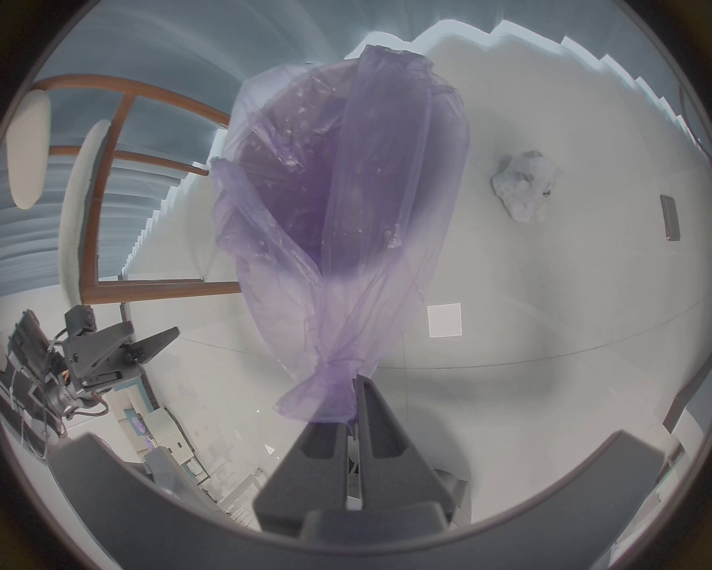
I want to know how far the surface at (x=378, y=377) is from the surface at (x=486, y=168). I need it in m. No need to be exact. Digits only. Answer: 0.47
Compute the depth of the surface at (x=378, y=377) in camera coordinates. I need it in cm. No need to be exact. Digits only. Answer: 39
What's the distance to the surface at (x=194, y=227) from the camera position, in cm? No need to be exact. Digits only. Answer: 63
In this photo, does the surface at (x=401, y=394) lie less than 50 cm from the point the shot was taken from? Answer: Yep.
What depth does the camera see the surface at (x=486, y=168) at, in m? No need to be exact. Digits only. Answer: 0.28
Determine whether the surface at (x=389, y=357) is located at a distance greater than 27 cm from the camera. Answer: Yep.
